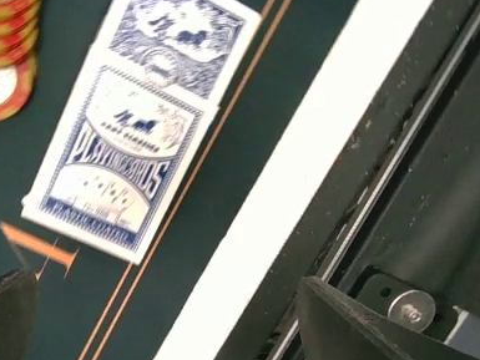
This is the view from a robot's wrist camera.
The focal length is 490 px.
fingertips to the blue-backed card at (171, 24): 0.135m
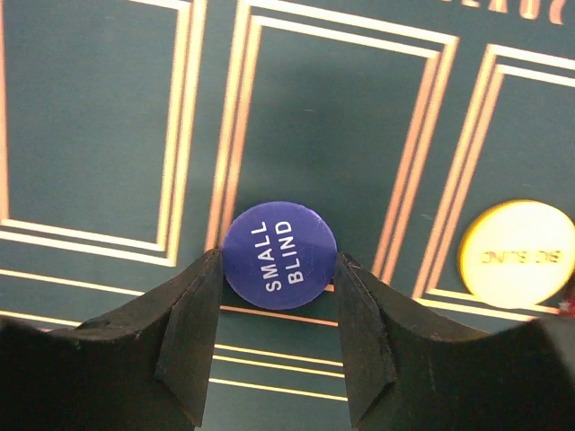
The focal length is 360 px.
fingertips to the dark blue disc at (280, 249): 0.010m
